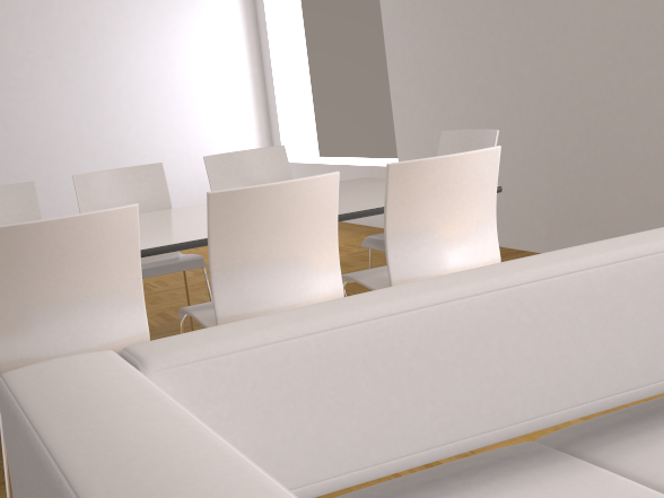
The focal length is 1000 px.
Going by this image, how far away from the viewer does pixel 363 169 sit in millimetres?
8461

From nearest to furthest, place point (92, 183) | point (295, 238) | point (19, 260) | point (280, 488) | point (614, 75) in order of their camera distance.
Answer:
point (280, 488), point (19, 260), point (295, 238), point (92, 183), point (614, 75)

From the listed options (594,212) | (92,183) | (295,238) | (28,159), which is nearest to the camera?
(295,238)

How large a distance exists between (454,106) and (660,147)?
1.95m

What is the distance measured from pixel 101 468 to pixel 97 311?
2.13 m

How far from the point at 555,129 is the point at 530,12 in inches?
28.8

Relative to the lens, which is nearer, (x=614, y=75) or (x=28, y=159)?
(x=614, y=75)

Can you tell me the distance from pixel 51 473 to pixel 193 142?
349 inches

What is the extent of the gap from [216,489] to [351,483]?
2.14 ft

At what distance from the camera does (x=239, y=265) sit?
331cm

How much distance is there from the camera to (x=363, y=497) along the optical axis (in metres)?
1.73

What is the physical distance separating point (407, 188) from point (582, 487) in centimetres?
194

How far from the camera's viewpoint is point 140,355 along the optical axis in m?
1.50

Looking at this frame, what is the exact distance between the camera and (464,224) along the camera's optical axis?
3674 millimetres

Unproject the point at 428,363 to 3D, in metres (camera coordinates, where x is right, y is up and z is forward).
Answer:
(0.15, -0.18, 1.63)

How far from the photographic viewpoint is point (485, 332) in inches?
66.1

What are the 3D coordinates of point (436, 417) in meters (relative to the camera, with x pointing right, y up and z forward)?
(0.17, -0.27, 1.63)

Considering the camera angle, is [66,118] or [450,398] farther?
[66,118]

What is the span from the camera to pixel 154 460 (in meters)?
1.04

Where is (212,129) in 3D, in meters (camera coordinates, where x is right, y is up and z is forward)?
(-1.19, 1.19, 9.87)

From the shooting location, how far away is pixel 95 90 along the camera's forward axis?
30.6 ft

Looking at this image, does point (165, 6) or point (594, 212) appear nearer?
point (594, 212)

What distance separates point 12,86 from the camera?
8990 mm
